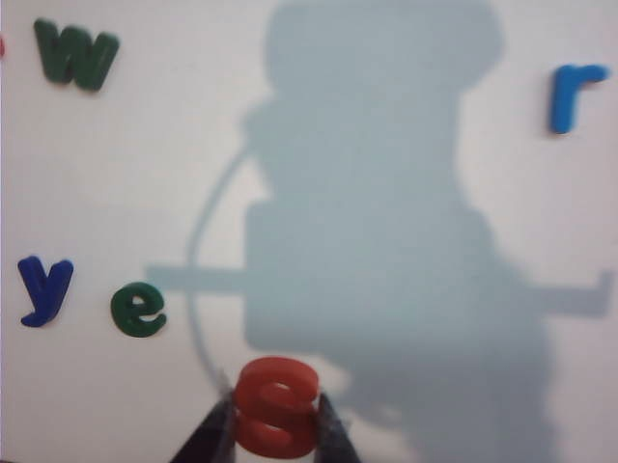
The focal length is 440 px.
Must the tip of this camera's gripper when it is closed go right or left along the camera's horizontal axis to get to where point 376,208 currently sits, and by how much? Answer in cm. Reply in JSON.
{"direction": "right", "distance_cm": 3.3}

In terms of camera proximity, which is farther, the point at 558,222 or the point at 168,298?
the point at 168,298

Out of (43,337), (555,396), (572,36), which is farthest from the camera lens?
(43,337)

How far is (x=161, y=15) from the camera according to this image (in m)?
0.169

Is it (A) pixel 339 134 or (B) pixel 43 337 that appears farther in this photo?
(B) pixel 43 337

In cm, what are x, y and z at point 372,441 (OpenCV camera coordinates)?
(2.5, 9.3, 19.3)

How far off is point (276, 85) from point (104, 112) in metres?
0.072

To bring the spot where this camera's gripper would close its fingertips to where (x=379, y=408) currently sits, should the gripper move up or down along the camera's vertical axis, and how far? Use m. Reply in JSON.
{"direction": "down", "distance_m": 0.040}

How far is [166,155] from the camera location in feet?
0.590

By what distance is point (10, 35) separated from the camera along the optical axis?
0.178 meters

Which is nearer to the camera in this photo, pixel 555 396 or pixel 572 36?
pixel 572 36

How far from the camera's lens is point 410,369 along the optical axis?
185 mm

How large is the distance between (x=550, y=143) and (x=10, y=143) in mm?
217

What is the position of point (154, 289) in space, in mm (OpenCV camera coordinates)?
(-70, 26, 191)

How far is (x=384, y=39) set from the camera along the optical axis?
16.2 cm

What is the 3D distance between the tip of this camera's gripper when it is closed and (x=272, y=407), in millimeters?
4

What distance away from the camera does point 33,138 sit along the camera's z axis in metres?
0.185

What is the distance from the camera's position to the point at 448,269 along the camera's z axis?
0.575ft

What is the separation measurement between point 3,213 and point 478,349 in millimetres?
212

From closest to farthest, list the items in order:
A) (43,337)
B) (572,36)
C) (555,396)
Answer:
1. (572,36)
2. (555,396)
3. (43,337)

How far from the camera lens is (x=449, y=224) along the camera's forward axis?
172mm

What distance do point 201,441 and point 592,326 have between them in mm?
159

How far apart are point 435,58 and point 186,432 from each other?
19.2 cm

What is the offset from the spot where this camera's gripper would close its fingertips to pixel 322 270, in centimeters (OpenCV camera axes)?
(1.2, -2.0, 8.6)

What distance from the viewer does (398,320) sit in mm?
182

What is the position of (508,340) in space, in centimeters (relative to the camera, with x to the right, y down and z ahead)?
(7.8, 4.5, 17.8)

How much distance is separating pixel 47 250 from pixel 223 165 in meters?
0.090
